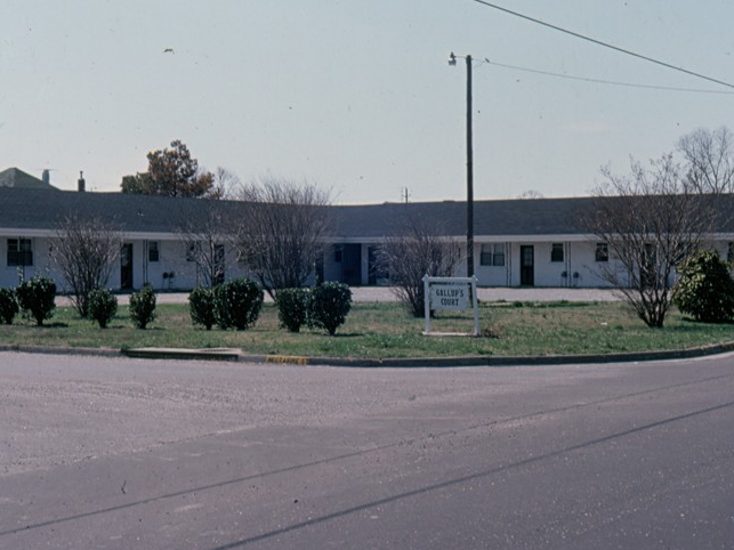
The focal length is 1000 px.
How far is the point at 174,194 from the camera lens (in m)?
75.3

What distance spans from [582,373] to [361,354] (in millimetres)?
3982

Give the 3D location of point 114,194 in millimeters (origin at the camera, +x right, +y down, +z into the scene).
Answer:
(-12454, -3973, 49650)

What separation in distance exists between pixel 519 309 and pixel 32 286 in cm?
1429

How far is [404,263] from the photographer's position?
29.7 meters

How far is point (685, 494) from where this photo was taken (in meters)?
7.39

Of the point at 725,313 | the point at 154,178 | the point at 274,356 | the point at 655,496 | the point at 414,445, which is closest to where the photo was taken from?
the point at 655,496

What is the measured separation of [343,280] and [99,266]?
26287 millimetres

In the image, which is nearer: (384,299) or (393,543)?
(393,543)

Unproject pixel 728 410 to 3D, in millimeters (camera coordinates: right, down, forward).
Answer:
(4103, 1534, 11301)

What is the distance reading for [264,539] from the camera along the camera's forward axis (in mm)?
6398

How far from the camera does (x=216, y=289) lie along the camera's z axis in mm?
23626

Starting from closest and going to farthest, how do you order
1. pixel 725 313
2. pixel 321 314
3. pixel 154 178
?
pixel 321 314 < pixel 725 313 < pixel 154 178

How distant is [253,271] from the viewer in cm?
3465

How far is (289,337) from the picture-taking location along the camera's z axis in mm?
20737

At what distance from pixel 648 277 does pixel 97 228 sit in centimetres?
1845

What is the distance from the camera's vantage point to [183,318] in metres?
27.5

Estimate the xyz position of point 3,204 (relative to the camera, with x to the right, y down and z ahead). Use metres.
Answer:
(-16.00, -3.09, 44.38)

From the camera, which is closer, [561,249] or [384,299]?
[384,299]

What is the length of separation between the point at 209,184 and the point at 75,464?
231ft

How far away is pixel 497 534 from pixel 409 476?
5.92 feet

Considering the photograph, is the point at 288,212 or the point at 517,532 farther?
the point at 288,212

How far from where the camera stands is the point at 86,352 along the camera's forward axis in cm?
1930
